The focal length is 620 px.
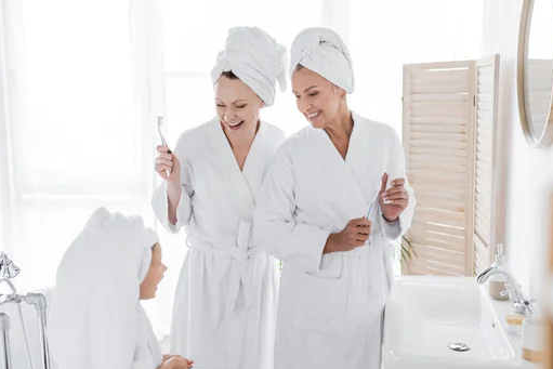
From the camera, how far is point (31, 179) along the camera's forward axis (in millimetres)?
3533

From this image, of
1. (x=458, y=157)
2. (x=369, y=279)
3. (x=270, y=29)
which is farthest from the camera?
(x=270, y=29)

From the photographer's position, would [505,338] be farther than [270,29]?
No

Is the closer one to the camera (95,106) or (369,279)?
(369,279)

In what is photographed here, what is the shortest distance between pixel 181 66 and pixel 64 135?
78cm

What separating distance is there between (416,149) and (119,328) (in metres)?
1.73

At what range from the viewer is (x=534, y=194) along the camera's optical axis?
182cm

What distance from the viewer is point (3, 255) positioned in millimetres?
1771

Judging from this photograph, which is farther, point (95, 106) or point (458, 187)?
point (95, 106)

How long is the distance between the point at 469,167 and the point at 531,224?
31.0 inches

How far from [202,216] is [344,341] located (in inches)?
25.1

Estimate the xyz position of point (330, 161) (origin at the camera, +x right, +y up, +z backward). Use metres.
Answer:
(0.17, 0.07, -1.91)

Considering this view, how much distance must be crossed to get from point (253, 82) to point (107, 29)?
1611 mm

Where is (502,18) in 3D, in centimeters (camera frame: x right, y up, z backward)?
(86, 63, -237)

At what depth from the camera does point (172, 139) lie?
338 cm

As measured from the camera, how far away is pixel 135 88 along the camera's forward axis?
329 cm

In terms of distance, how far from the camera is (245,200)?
2.12 m

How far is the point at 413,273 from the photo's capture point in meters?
2.87

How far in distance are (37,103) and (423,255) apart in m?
2.24

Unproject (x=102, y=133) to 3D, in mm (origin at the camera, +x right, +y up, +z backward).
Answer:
(-961, 281, -3422)

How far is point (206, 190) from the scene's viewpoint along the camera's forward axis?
2134 mm

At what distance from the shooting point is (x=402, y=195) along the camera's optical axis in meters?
1.82

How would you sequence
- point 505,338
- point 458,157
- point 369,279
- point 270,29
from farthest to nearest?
point 270,29 → point 458,157 → point 369,279 → point 505,338
